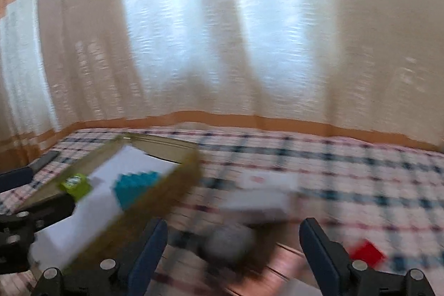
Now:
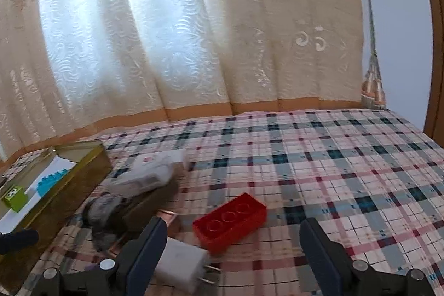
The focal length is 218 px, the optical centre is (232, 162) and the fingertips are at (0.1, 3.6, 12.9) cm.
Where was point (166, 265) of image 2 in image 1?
out of view
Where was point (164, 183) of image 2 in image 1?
[288, 216]
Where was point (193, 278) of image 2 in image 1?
out of view
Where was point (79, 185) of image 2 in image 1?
[171, 193]
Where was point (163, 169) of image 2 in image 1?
[284, 198]
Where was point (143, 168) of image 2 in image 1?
[259, 192]
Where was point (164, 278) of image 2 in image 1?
out of view
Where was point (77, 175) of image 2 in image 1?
[172, 183]
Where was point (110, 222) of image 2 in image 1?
[241, 259]
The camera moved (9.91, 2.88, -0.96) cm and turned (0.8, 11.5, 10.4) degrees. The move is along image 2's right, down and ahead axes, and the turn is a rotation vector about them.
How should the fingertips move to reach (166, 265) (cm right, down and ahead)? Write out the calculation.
In image 1: out of view, so can't triangulate
Depth by eye ≈ 15.3 cm
Right of the camera ≈ -5.2 cm
Down from the camera ≈ 8.2 cm
Offset = (right, down, depth) - fingertips = (-5.2, 8.2, 15.3) - (0.1, 3.6, 12.9) = (-5.3, 4.6, 2.4) cm
If I closed now, would that point be between the fingertips? no
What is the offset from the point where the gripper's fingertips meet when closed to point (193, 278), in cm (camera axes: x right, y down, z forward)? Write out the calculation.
In image 1: out of view, so can't triangulate
Depth by eye ≈ 14.6 cm
Right of the camera ≈ -2.9 cm
Down from the camera ≈ 8.8 cm
Offset = (right, down, depth) - fingertips = (-2.9, 8.8, 14.6) - (0.1, 3.6, 12.9) = (-3.0, 5.2, 1.7) cm
If I closed now, would that point be between the fingertips? no
